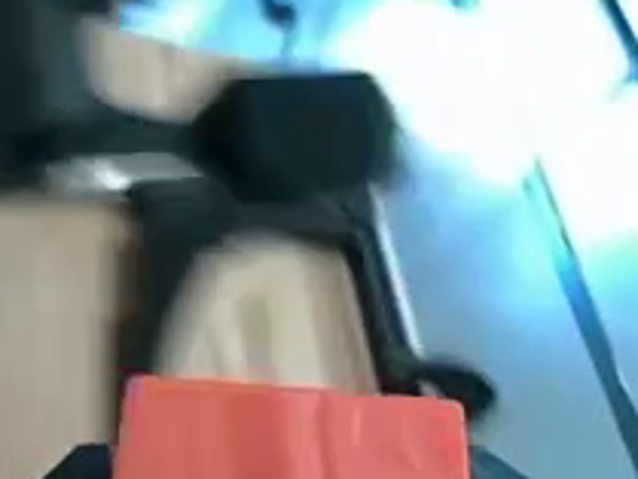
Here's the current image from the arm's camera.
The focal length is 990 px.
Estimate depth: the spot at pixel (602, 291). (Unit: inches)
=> 97.7 in
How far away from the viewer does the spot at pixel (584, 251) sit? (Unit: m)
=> 2.565 m
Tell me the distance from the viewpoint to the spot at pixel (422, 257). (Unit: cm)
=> 223.5 cm
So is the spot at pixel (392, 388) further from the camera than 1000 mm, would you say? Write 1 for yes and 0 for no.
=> 0
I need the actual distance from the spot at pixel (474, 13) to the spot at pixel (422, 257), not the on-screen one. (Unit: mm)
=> 1155 mm
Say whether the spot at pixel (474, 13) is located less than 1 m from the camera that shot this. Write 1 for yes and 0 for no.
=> 0
